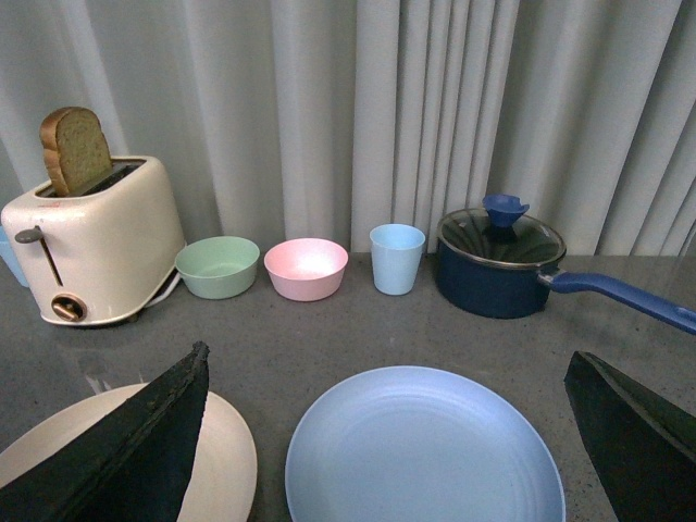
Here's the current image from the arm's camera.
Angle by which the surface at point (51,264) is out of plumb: 1 deg
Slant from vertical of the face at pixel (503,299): 4 deg
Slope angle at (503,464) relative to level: 12 deg
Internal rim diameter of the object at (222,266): 4.3 inches
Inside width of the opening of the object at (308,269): 4.1 inches
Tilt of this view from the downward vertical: 59 deg
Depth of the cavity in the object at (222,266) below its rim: 1.5 inches
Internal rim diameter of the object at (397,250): 2.8 inches
